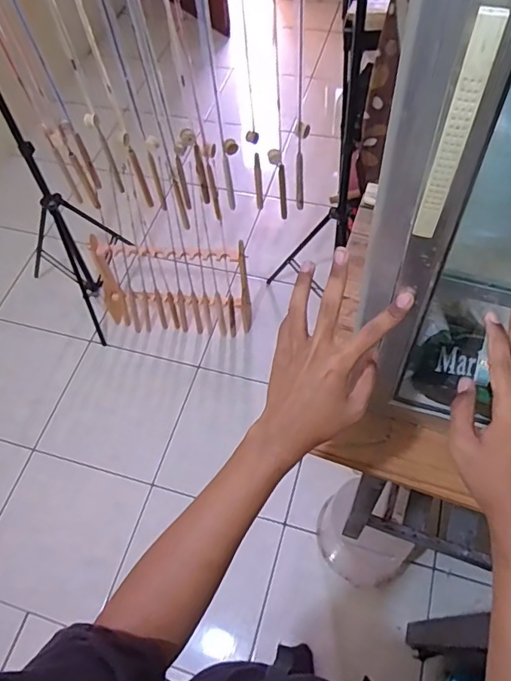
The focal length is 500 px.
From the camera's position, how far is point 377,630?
1232 millimetres

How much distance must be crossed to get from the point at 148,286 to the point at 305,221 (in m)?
0.598

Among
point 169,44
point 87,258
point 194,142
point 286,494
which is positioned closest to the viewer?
point 169,44

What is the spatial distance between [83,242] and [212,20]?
0.918 metres

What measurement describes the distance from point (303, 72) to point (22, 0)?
0.537 m

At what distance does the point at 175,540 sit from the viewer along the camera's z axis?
42.2 cm

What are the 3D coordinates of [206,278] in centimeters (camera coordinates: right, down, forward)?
(-14.7, -18.9, 152.2)

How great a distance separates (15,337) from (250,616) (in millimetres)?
1179

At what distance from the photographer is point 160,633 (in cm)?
39.9

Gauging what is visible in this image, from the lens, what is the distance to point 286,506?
1.350m

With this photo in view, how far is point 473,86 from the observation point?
25.2cm

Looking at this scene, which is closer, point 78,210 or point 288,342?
point 288,342

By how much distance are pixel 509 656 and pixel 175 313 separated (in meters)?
1.382

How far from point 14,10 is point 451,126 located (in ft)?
3.223

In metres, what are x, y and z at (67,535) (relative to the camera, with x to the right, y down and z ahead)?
(-0.525, 0.545, 1.402)

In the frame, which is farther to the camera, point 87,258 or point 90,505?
point 87,258

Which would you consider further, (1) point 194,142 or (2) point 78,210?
(2) point 78,210

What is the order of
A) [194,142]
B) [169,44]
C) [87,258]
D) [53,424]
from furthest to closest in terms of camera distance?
[87,258], [53,424], [194,142], [169,44]

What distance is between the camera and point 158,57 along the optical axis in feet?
3.274

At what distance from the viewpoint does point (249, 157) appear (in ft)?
3.873

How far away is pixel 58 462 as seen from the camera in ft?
4.910

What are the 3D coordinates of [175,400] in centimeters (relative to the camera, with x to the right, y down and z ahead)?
(-24.6, 18.3, 153.9)

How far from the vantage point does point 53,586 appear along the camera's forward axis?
1332 mm
